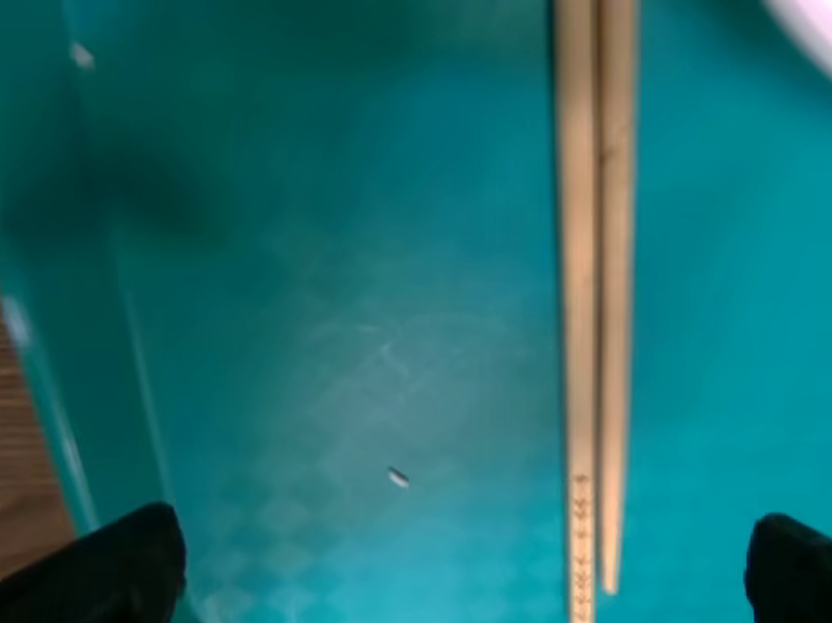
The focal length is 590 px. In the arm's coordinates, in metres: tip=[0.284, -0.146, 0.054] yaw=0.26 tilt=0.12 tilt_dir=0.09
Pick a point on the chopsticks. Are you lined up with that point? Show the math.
Chopsticks: pixel (593, 311)
Going straight down, the gripper lands at: (437, 360)
Offset right in the picture ≈ 0.037 m
Offset up in the picture ≈ 0.013 m
Picture right, in the arm's axes = (cos(yaw), sin(yaw)) = (cos(0.26), sin(0.26)) = (0.966, 0.257)
Picture up, in the arm's axes = (-sin(yaw), cos(yaw)) = (-0.257, 0.966)
Move = offset right × picture right + offset up × picture up = 0.037 × (0.966, 0.257) + 0.013 × (-0.257, 0.966) = (0.032, 0.022) m
Goal = tip + move = (0.284, -0.146) + (0.032, 0.022) = (0.316, -0.124) m
Length of the move = √(0.032² + 0.022²) = 0.039 m
Lined up (within 0.02 m)? 0.039 ≥ 0.02, so no
